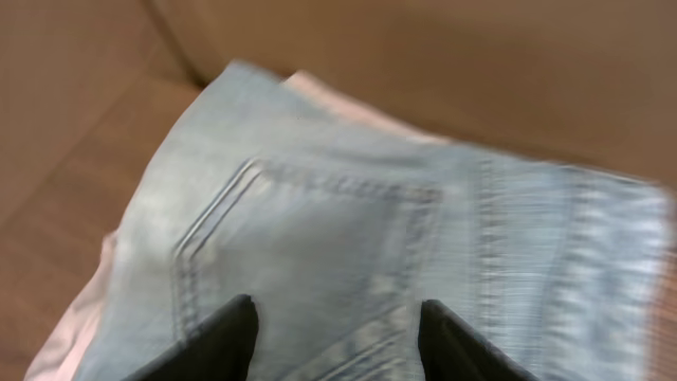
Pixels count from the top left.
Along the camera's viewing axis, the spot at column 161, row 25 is 364 mm out.
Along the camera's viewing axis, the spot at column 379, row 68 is 253 mm out.
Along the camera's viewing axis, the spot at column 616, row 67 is 172 mm out.
